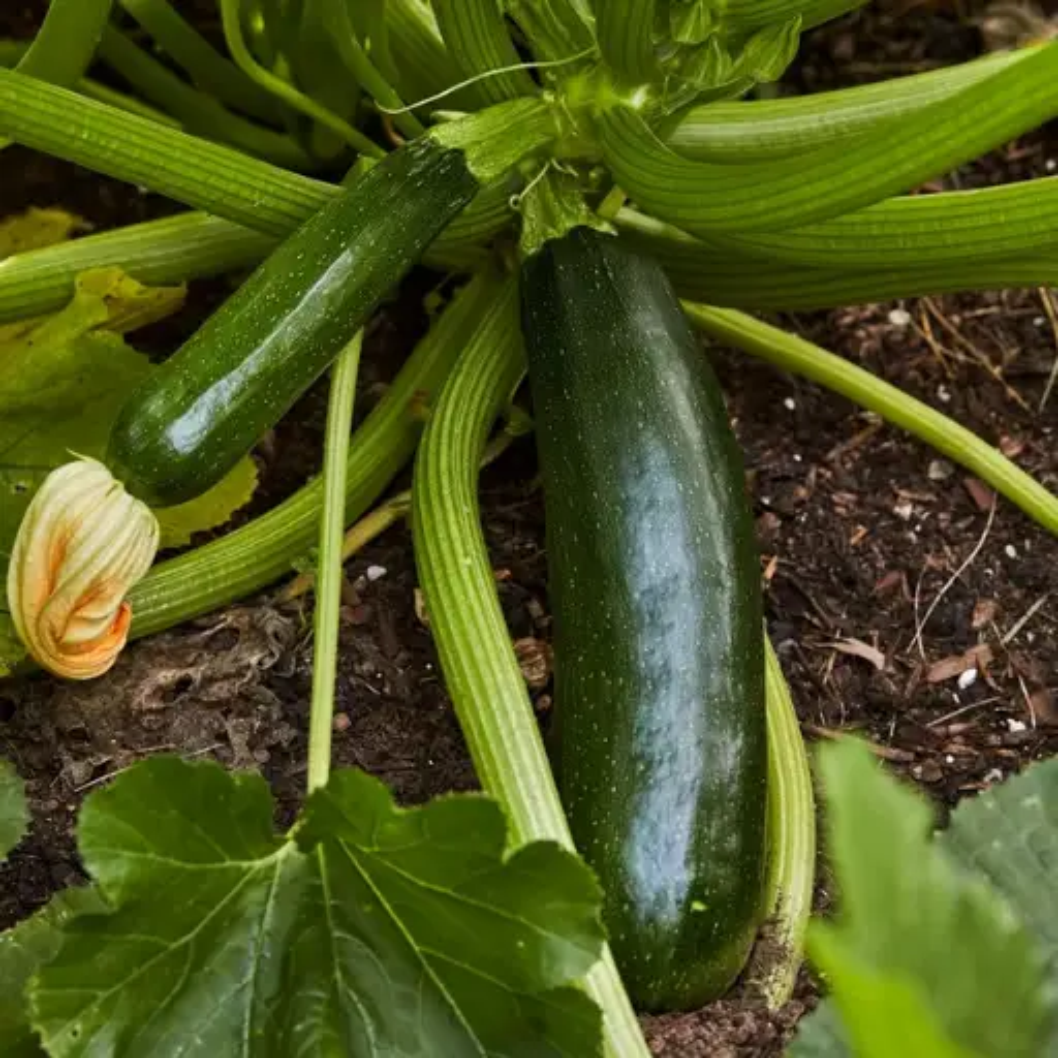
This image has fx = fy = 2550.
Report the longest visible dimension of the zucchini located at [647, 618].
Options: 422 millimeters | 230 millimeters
230 millimeters
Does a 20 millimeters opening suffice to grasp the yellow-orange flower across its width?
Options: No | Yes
No
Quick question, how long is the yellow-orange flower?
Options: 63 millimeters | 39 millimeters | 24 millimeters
63 millimeters
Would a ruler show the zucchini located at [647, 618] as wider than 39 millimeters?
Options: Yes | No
Yes
